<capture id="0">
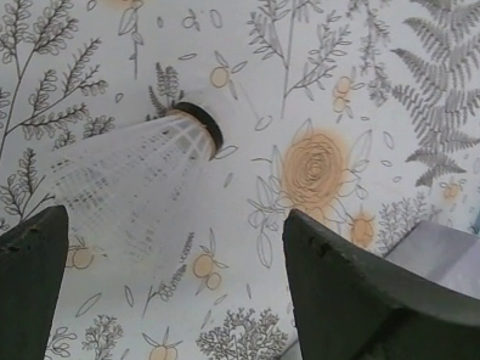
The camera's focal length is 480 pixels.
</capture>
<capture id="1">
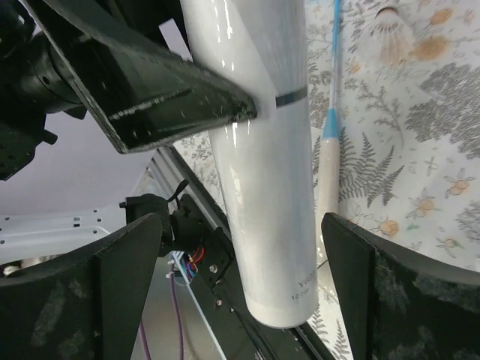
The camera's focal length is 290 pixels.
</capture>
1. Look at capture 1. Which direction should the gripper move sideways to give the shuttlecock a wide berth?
Left
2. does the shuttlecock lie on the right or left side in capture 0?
Left
